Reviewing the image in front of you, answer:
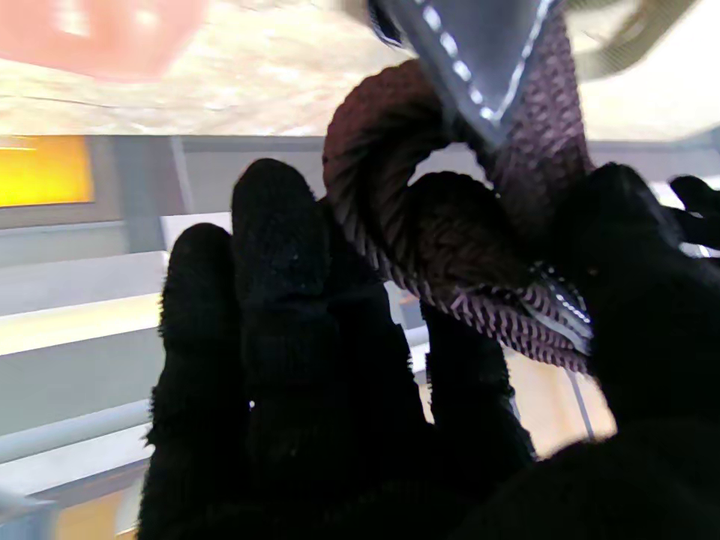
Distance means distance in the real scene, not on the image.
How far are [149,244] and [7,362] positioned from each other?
132 millimetres

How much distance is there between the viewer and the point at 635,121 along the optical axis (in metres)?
0.648

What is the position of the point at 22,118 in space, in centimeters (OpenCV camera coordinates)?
(-26.3, -11.8, 33.1)

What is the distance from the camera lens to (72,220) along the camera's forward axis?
35.7 centimetres

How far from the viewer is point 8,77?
0.282 meters

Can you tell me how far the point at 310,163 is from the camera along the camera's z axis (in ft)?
1.530

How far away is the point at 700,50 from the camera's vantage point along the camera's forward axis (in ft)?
1.420

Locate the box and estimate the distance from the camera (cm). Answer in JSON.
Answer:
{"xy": [52, 29], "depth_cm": 24.8}

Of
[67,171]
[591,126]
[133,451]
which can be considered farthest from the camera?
[591,126]

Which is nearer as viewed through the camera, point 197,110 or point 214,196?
point 197,110

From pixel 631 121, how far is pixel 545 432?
1.695 feet

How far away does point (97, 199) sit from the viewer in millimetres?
370

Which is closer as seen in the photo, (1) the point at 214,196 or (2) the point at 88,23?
(2) the point at 88,23

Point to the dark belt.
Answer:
(427, 241)

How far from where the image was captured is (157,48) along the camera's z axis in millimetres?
281

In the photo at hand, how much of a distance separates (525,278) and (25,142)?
17.06 inches

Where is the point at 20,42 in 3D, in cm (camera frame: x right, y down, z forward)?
(-20.4, -13.7, 25.4)

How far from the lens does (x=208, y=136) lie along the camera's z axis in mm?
423

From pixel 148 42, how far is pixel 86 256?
0.594 ft
